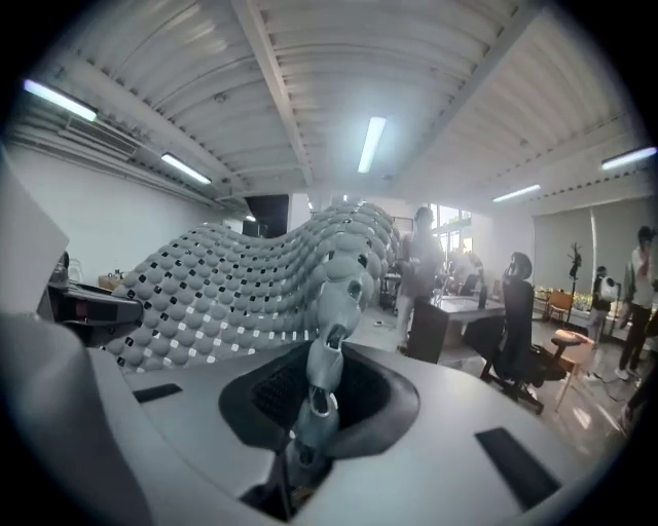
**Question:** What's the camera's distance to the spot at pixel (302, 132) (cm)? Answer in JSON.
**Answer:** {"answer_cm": 180.9}

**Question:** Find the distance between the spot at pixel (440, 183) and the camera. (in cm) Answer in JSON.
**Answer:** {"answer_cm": 269.1}

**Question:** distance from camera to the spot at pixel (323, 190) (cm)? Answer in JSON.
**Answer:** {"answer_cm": 339.9}

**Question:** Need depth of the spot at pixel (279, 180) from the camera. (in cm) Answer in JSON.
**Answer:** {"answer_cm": 334.9}

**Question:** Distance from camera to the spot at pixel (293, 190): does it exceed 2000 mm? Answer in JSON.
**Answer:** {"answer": true}

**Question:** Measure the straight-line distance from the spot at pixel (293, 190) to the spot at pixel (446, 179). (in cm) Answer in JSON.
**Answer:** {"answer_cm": 341.4}

